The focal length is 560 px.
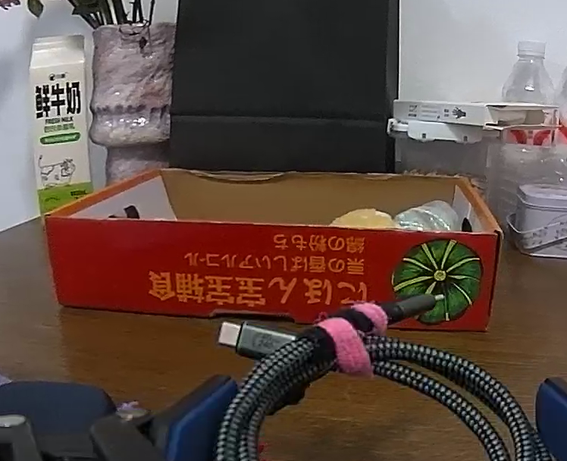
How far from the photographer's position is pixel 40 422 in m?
0.206

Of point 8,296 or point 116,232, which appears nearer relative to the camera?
point 116,232

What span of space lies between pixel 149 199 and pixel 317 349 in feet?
1.494

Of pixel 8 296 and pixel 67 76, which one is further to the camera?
pixel 67 76

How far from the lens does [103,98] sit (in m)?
0.648

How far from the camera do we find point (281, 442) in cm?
25.3

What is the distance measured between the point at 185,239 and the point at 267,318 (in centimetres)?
7.7

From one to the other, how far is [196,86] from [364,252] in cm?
35.7

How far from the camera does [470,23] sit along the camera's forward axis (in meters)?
0.616

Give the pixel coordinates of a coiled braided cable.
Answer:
(388, 426)

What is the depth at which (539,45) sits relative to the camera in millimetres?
564

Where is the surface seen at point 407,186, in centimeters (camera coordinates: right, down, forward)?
(12.4, -4.4, 56.0)

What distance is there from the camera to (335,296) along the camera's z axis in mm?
368

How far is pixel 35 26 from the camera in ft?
2.656

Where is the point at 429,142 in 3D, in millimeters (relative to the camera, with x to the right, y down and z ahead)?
(149, -91, 564)

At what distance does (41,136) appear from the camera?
64.1 cm

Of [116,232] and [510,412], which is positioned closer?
[510,412]

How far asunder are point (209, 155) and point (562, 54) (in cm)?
43.1
